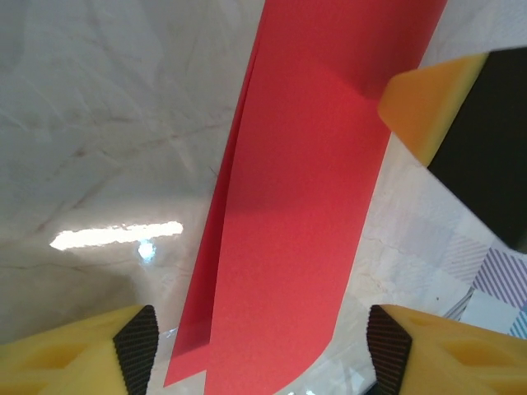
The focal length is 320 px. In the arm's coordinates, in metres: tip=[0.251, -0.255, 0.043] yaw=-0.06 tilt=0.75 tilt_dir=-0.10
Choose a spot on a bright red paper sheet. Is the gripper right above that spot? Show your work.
Bright red paper sheet: at (306, 146)
Spot straight below the gripper: (207, 275)
Offset right in the image ≈ 0.046 m
Offset up in the image ≈ 0.036 m
Image right, in the arm's axes = (cos(yaw), sin(yaw)) = (cos(-0.06), sin(-0.06)) = (0.998, -0.060)
Image up, in the arm's axes = (-sin(yaw), cos(yaw)) = (0.060, 0.998)
Move = offset right × image right + offset up × image up = 0.046 × (0.998, -0.060) + 0.036 × (0.060, 0.998) = (0.048, 0.033) m
Goal = tip + move = (0.251, -0.255) + (0.048, 0.033) = (0.299, -0.222) m
Distance to move = √(0.048² + 0.033²) = 0.058 m
Lined up (within 0.02 m)? 0.058 ≥ 0.02, so no
